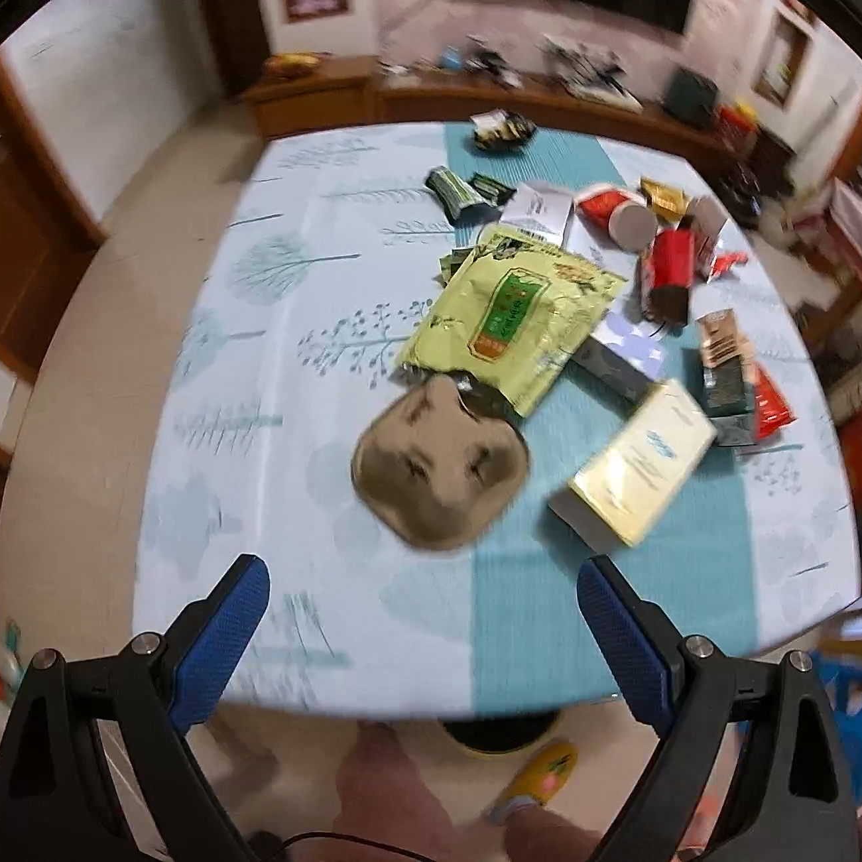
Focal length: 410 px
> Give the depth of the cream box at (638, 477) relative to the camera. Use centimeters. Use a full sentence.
Seen from the camera, the cream box at (638, 477) lies at a depth of 21.6 centimeters.
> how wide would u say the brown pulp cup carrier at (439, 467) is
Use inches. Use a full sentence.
To grasp the brown pulp cup carrier at (439, 467), the gripper must open about 3.9 inches.
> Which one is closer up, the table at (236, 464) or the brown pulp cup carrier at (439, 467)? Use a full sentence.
Out of the table at (236, 464) and the brown pulp cup carrier at (439, 467), closest to the camera is the brown pulp cup carrier.
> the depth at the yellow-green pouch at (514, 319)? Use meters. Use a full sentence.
The range from the camera to the yellow-green pouch at (514, 319) is 0.257 meters.
